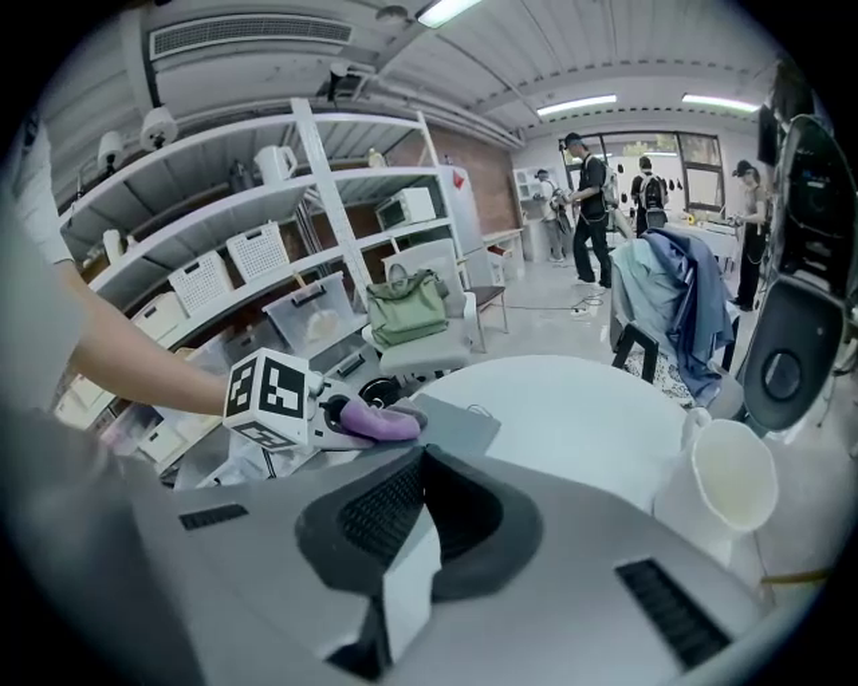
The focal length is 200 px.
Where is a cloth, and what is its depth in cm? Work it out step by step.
Location: (377, 424)
Opposite edges: (340, 410), (417, 435)
Apparent size = sqrt((417 - 340)^2 + (435 - 410)^2) = 81 px
Actual size: about 11.0 cm
Depth = focal length * actual size / apparent size = 200 * 11.0 / 81 = 27.2 cm
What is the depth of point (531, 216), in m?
3.568
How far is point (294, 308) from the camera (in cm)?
85.0
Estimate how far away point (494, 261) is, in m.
2.339
